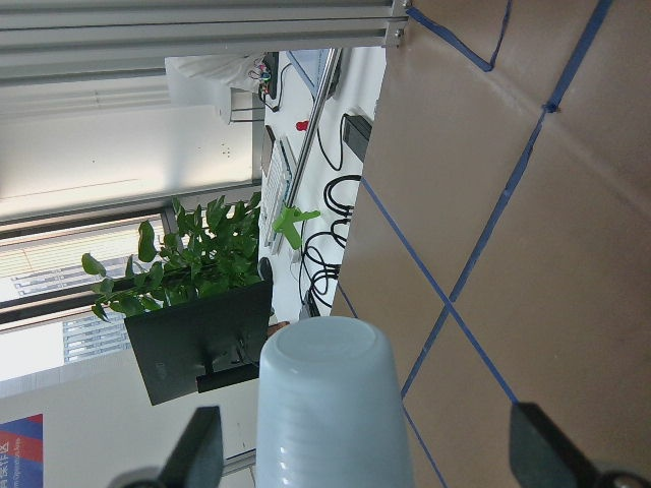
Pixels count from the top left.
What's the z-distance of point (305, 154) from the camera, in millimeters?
895 mm
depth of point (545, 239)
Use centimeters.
39.5 cm
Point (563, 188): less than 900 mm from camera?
yes
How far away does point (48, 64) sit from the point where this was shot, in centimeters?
39.7 cm
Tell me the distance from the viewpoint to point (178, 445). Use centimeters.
12.2 cm
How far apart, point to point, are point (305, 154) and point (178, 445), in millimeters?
804 mm
